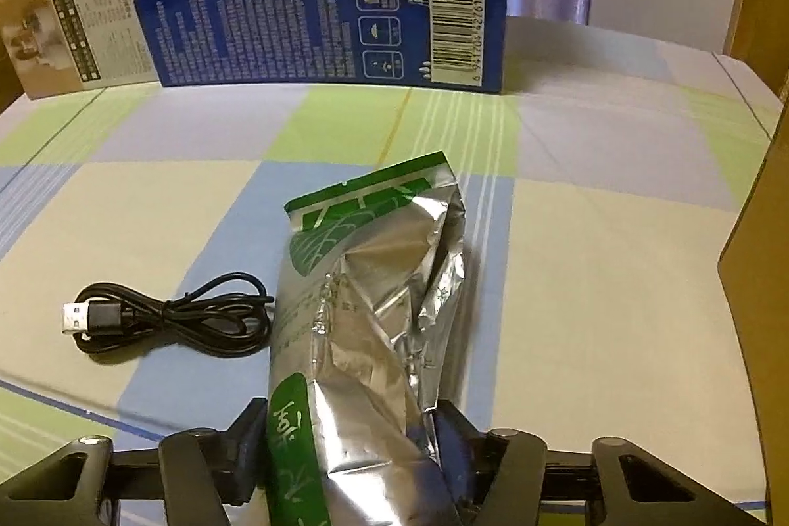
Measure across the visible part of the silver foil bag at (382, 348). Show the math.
Real size ≈ 5.1 cm
Edges: (271, 348), (445, 349)
Apparent size = √((445 − 271)² + (349 − 348)²) = 174 px
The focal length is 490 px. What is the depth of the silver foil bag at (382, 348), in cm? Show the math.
Distance from the camera = focal length × real size ÷ apparent size = 490 × 5.1 ÷ 174 = 14.4 cm
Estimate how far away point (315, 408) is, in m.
0.113
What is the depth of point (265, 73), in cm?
34.8
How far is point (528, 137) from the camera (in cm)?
27.9
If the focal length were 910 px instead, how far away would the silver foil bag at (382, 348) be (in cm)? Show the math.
Distance from the camera = focal length × real size ÷ apparent size = 910 × 5.1 ÷ 174 = 26.7 cm
